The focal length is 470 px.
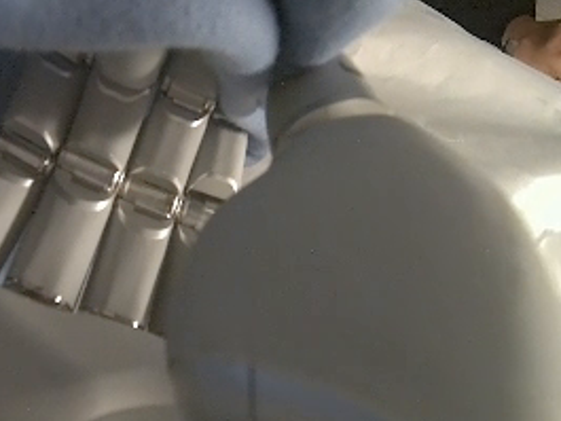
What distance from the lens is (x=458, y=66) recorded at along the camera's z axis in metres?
0.777

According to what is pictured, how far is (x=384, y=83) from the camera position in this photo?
2.409ft

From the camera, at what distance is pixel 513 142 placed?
70.6 centimetres

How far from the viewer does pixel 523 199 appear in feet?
2.149

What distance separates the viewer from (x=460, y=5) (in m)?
1.299

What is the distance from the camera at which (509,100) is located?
2.560 feet

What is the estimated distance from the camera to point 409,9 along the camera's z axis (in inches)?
31.05
